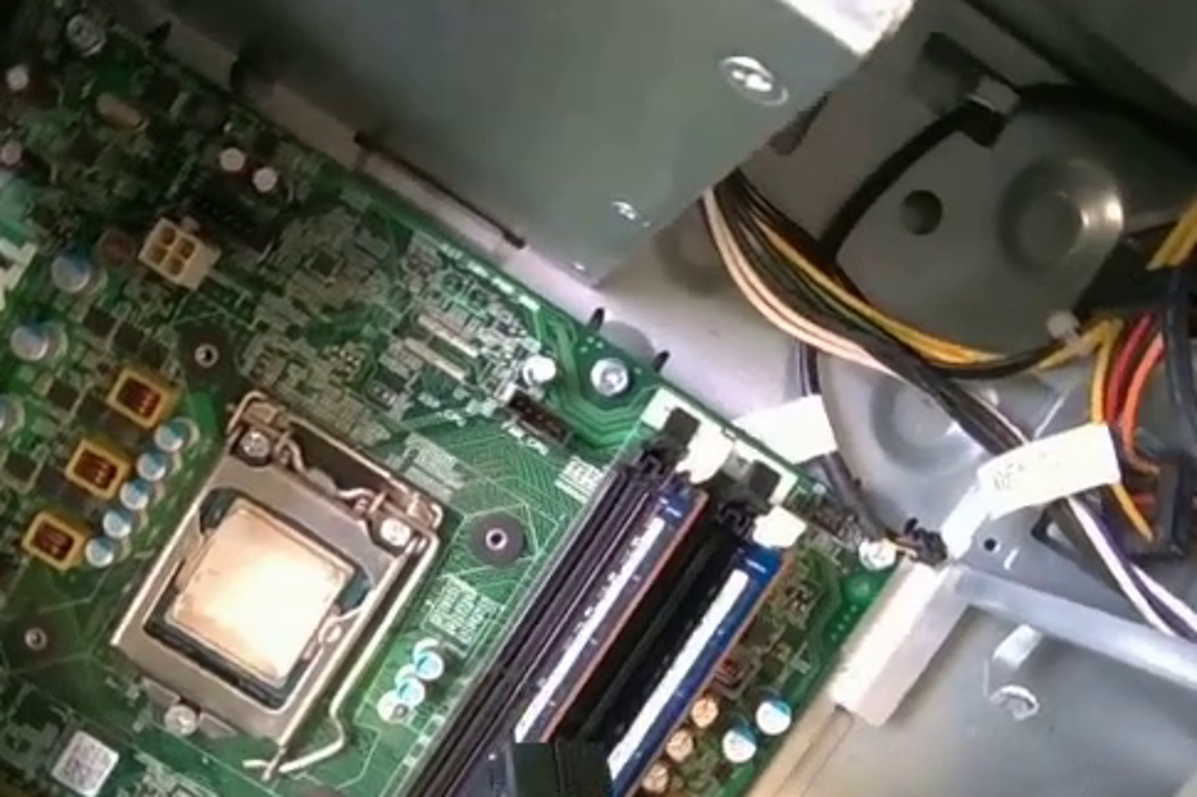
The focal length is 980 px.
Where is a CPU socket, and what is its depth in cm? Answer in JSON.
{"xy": [297, 553], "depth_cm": 21.3}
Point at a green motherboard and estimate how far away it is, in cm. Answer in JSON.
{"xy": [144, 326], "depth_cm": 21.1}
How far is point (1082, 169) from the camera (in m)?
0.220
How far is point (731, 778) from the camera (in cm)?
22.6
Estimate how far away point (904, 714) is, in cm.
24.2
